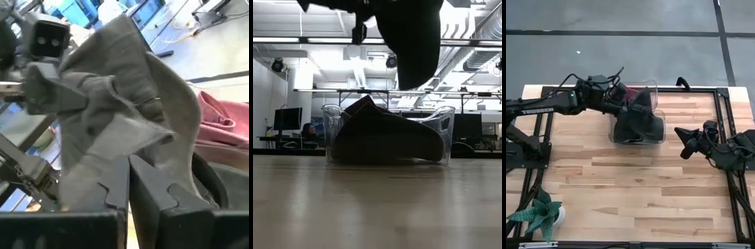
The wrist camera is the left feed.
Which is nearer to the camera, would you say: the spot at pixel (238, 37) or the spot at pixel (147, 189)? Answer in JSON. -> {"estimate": "spot at pixel (147, 189)"}
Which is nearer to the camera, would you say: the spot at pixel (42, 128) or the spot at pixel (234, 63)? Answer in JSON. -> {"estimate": "spot at pixel (42, 128)"}
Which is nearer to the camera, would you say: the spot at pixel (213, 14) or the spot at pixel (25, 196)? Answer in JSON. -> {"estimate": "spot at pixel (25, 196)"}
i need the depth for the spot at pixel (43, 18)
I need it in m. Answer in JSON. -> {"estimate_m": 0.260}
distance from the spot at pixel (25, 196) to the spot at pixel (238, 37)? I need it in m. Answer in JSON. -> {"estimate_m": 2.797}
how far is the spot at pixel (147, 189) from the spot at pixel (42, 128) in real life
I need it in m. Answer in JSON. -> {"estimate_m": 1.044}
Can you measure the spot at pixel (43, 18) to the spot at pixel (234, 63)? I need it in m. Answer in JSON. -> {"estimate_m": 2.450}
